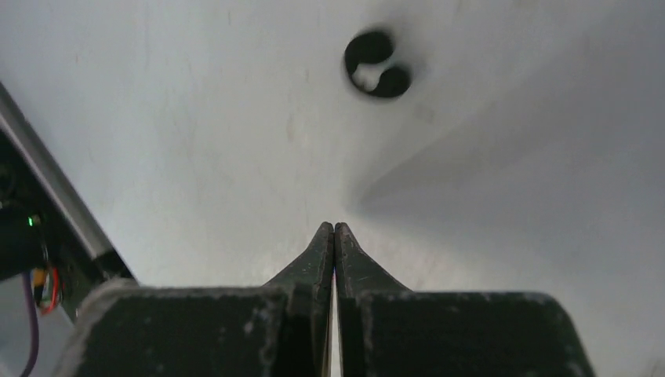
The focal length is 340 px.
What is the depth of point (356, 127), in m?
0.146
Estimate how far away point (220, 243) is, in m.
0.209
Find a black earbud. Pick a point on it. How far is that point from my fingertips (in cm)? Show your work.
Where the fingertips would meet: at (333, 229), depth ≈ 14.9 cm
Black earbud: at (370, 49), depth ≈ 13.3 cm
Ahead = object depth − fingertip depth = 13.3 − 14.9 = -1.6 cm
Right of the fingertips ≈ 1.5 cm
Down from the fingertips ≈ -7.3 cm
Total distance = √(ahead² + right² + down²) = √((-1.6)² + 1.5² + (-7.3)²) = 7.6 cm
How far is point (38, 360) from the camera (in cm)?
36.8
